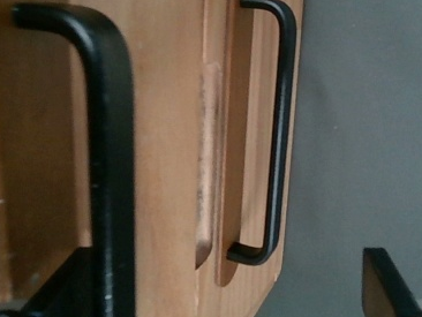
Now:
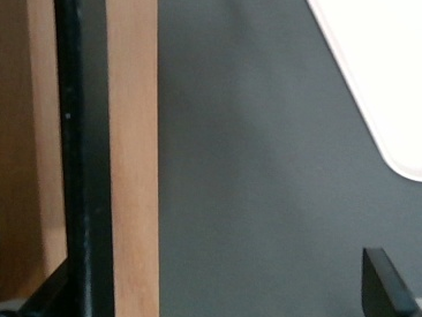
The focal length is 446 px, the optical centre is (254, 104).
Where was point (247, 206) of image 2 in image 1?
[405, 254]
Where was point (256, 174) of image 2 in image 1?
[419, 222]
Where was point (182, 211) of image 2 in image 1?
[330, 251]
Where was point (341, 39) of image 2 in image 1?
out of view
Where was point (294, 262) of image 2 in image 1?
out of view
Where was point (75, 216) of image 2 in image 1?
on the gripper
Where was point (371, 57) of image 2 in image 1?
out of view
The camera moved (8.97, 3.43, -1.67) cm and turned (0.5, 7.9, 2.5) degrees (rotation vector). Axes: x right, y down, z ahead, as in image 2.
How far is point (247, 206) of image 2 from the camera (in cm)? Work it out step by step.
Match in image 1: (405, 254)
Lens distortion: small
Corrected for the turn = (405, 254) rotated by (-0.5, -7.9, -2.5) degrees = (346, 248)
Parallax in x = 346 - 247 = 99 px
Pixels from centre = 346 - 254 = 92 px
Depth = (focal length · move right - pixels from centre · move ahead) / parallax = (446 · 8.97 - 92 · (-1.67)) / 99 = (4000.62 - (-153.64)) / 99 = 4154.26 / 99 = 42.0 cm
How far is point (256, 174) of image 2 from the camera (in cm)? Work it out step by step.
Match in image 1: (419, 222)
Lens distortion: small
Corrected for the turn = (419, 222) rotated by (-0.5, -7.9, -2.5) degrees = (357, 216)
Parallax in x = 357 - 256 = 101 px
Pixels from centre = 357 - 254 = 103 px
Depth = (focal length · move right - pixels from centre · move ahead) / parallax = (446 · 8.97 - 103 · (-1.67)) / 101 = (4000.62 - (-172.01)) / 101 = 4172.63 / 101 = 41.3 cm
